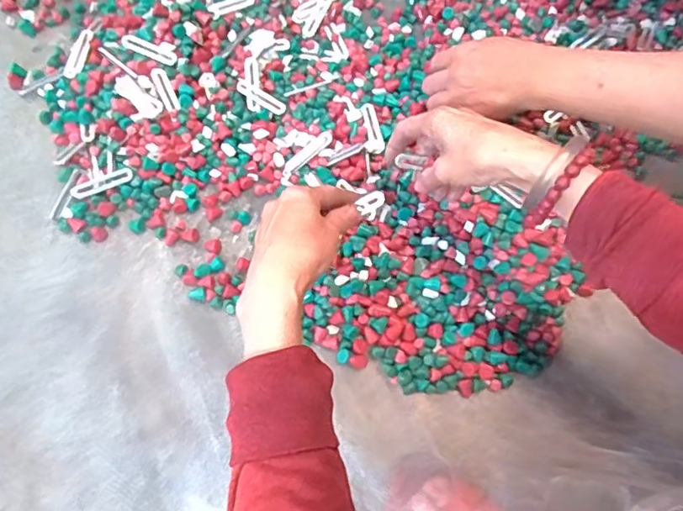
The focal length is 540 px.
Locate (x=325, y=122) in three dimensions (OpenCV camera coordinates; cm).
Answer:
(-1.8, -14.2, 57.5)

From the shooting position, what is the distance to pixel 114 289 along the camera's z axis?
0.517 meters

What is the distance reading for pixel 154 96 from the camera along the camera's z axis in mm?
543

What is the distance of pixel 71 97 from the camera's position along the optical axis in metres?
0.562

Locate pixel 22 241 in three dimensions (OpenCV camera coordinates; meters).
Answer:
(-0.314, -0.014, 0.530)

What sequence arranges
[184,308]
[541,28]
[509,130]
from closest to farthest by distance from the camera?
[509,130] < [184,308] < [541,28]

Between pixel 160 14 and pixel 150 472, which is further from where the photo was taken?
pixel 160 14

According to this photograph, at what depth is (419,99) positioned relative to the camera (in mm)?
581

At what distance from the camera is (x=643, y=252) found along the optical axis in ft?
1.128

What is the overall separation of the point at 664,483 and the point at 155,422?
41.8cm

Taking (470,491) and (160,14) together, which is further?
(160,14)

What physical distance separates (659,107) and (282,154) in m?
0.345

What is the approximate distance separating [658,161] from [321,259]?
1.492ft

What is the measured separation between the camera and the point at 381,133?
0.565 meters

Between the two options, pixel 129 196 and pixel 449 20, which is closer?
pixel 129 196

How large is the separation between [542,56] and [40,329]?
0.510 meters

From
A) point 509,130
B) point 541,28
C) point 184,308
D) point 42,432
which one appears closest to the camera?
point 509,130

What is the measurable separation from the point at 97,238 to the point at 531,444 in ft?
1.491

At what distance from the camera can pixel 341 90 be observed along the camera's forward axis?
591mm

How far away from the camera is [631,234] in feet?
1.138

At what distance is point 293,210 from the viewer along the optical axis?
371mm

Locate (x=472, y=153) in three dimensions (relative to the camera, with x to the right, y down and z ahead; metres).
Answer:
(0.095, -0.074, 0.392)

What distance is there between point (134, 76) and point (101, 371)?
29.6cm
